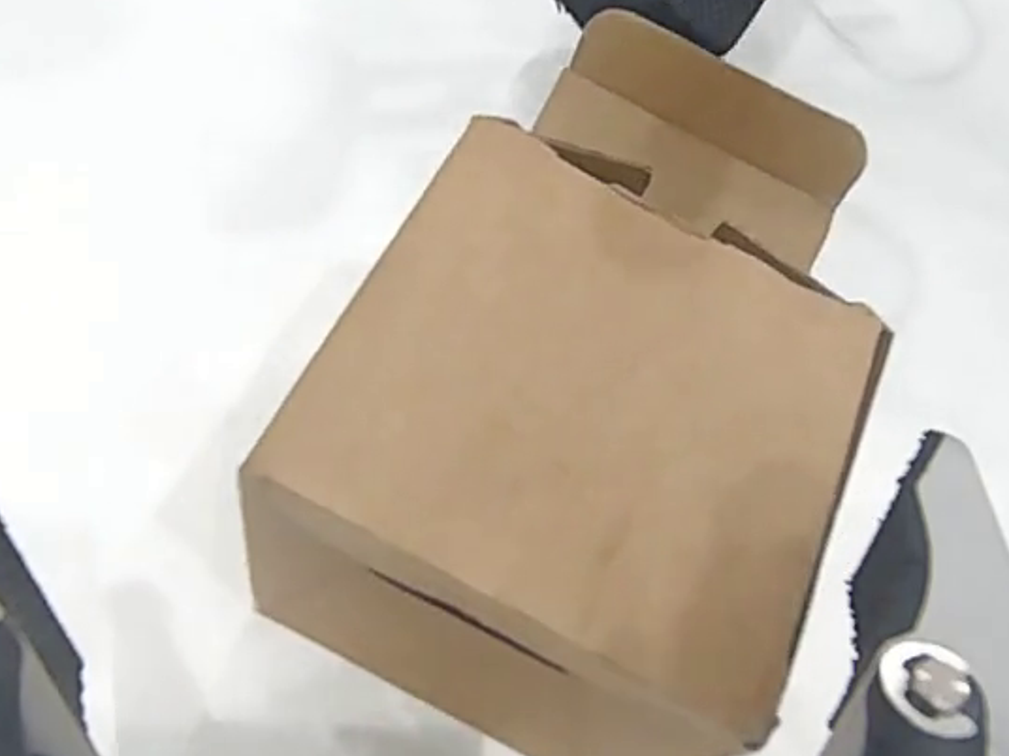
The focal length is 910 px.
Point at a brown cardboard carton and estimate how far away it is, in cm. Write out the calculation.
Position in the image: (548, 482)
Endpoints: (372, 271), (831, 518)
Size in pixels = √((831 − 372)² + (518 − 271)²) = 521 px
Actual size ≈ 7.9 cm
Depth = focal length × actual size / size in pixels = 910 × 7.9 / 521 = 13.8 cm
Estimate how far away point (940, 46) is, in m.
0.325
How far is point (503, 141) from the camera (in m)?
0.155
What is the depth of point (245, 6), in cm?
27.3
